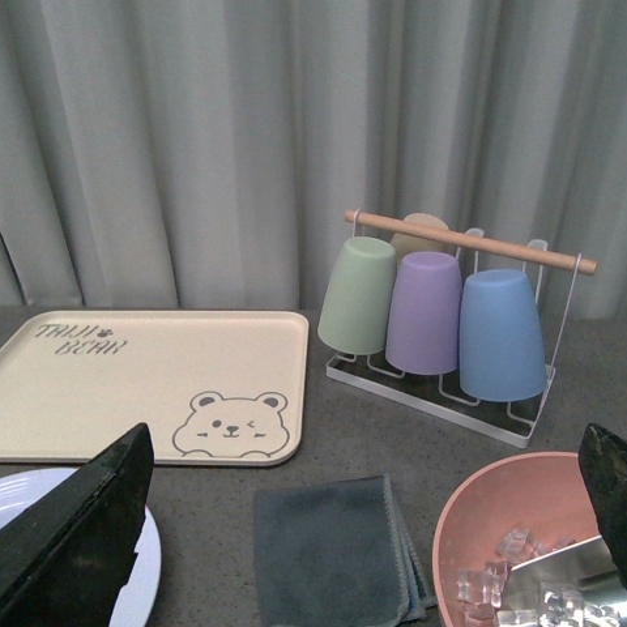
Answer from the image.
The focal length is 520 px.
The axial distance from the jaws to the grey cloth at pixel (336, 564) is 0.17 meters.
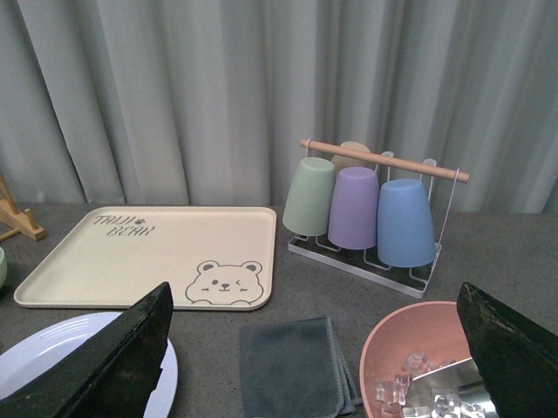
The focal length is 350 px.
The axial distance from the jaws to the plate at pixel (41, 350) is 0.19 meters.
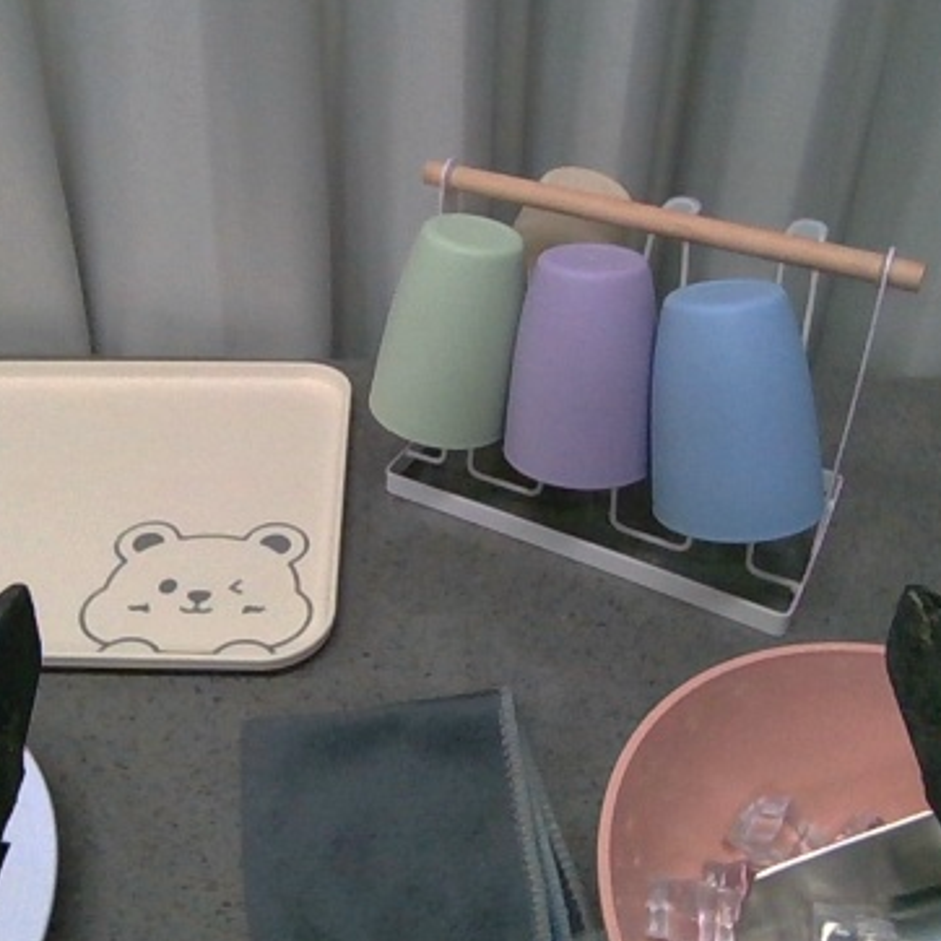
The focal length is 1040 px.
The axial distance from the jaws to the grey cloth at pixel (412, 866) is 0.17 meters.
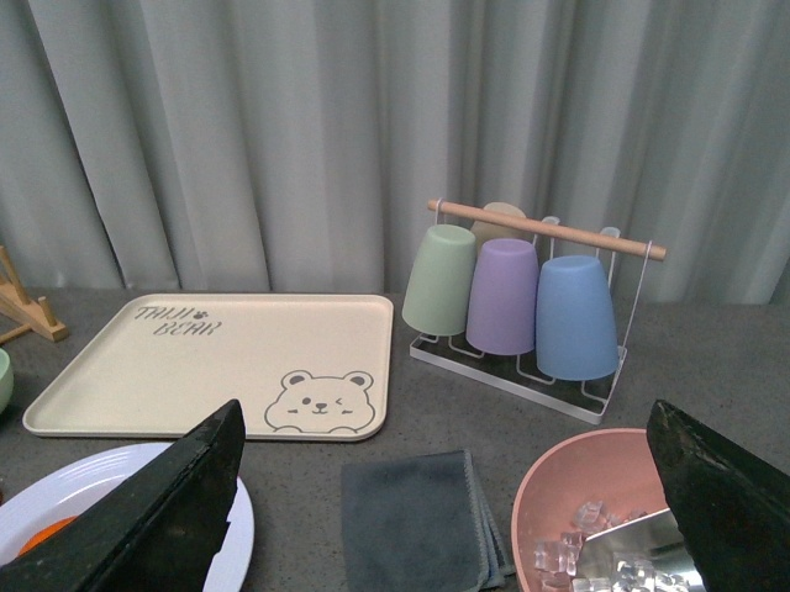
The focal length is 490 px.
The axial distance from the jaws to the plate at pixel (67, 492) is 0.20 meters.
